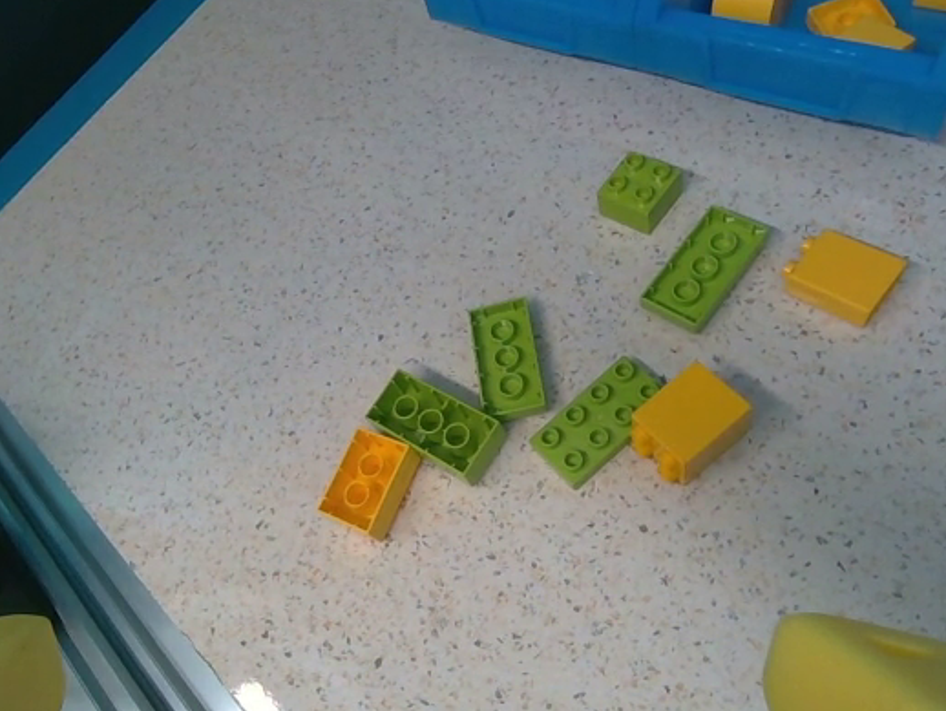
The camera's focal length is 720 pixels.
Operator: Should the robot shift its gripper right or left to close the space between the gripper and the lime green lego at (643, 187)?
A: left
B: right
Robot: B: right
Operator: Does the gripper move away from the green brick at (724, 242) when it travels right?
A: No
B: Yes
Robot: A: No
